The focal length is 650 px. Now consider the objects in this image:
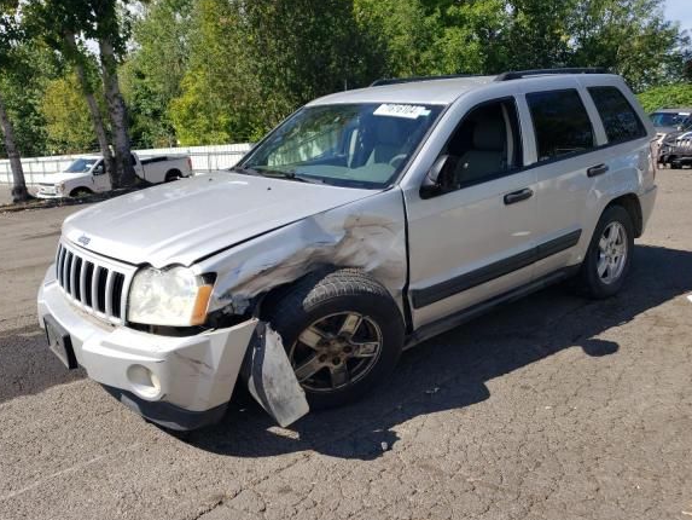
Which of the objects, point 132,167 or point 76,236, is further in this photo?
point 132,167

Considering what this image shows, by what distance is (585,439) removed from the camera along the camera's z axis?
3393 mm

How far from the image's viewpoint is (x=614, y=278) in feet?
18.5

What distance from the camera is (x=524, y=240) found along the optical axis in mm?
4501

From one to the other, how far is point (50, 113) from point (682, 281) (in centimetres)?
5633

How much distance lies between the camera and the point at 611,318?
5.17m

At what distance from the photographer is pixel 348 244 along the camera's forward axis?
11.7ft

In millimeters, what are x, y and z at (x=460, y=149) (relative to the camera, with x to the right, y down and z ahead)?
(766, -739, 4369)

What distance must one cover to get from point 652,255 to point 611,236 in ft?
6.53

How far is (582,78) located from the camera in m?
5.33

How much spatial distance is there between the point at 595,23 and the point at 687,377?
35.3 metres

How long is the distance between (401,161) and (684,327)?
2.68m

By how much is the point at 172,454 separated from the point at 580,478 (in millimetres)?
1996

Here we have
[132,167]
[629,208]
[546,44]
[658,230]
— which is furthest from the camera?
[546,44]

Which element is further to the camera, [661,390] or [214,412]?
[661,390]

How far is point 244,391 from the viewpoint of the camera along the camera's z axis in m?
3.45

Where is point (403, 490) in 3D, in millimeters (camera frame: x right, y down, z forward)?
(262, 1044, 2990)

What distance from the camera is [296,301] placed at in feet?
10.8

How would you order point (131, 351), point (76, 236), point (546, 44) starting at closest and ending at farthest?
point (131, 351), point (76, 236), point (546, 44)

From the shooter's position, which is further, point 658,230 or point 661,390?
point 658,230

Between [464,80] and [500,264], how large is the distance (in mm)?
1492

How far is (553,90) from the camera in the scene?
494 cm

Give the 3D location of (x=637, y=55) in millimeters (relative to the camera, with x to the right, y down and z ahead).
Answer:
(15991, -11255, 35993)
